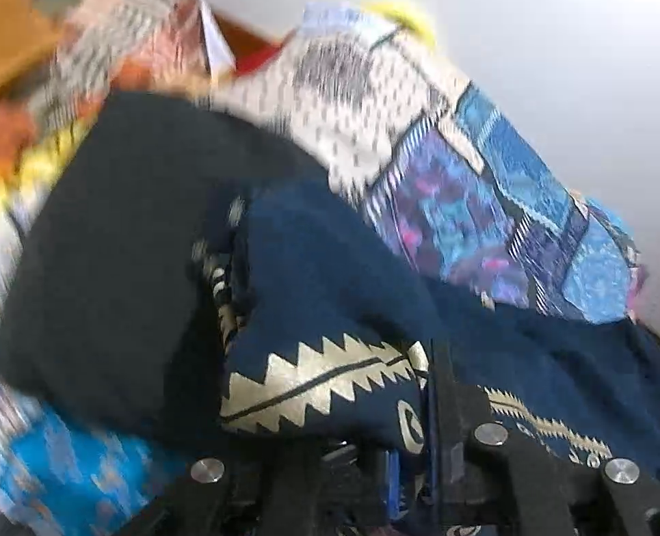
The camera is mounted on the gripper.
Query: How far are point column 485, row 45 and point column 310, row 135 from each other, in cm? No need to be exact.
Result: About 101 cm
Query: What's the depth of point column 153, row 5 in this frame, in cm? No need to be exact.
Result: About 62 cm
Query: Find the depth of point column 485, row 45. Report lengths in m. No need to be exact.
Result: About 1.09 m
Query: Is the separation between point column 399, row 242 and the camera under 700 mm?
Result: Yes
